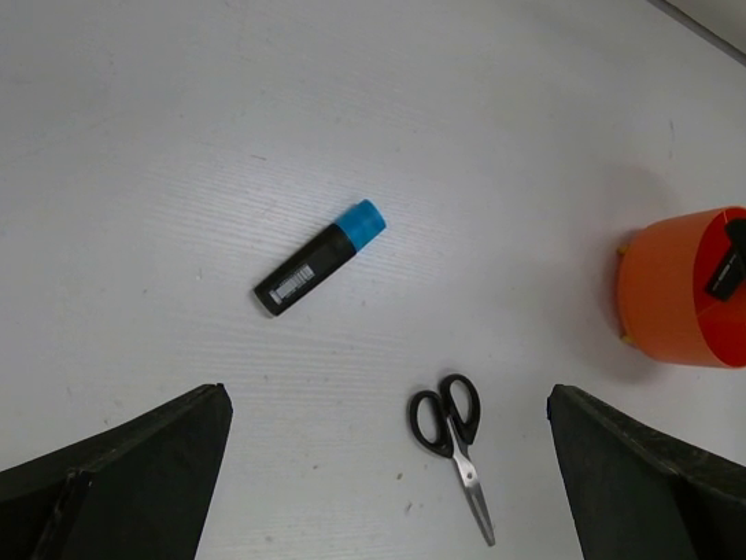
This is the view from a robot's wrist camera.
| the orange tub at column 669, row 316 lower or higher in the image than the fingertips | Higher. |
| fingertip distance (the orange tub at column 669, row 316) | 15.8 in. |
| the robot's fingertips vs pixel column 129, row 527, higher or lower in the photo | Higher. |
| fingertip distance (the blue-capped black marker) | 9.6 in. |
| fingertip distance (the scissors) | 11.7 in. |
